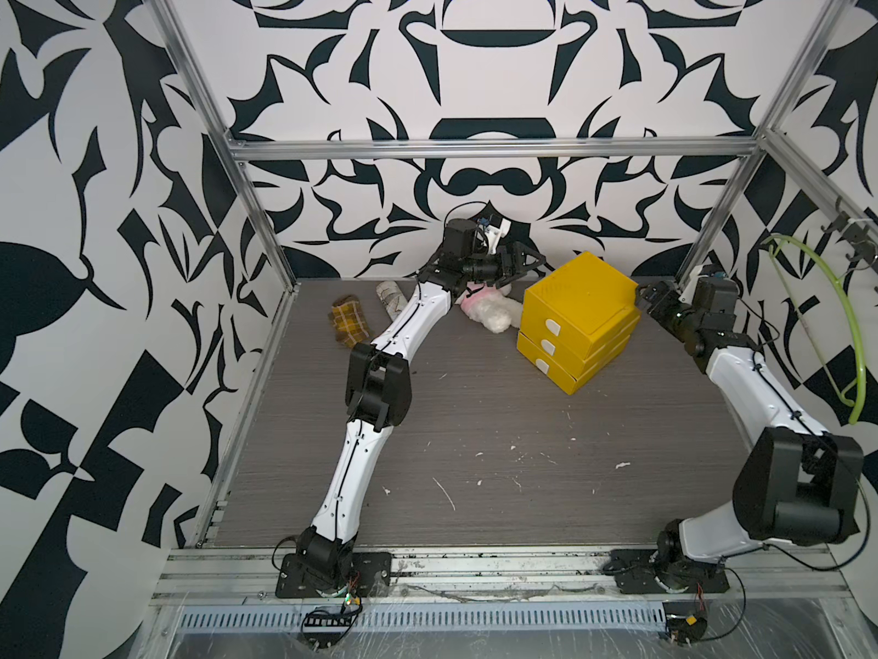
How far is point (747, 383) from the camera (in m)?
0.546
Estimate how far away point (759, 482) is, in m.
0.466
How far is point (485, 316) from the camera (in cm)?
101.4
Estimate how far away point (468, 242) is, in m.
0.804
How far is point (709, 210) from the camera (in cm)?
109.6
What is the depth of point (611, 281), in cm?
92.3
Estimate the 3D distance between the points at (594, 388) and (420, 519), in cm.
49.6
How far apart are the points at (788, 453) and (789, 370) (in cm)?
54.2
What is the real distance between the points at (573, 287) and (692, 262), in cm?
51.0
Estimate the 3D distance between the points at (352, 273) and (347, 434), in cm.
68.9
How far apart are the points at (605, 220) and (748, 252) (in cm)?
34.6
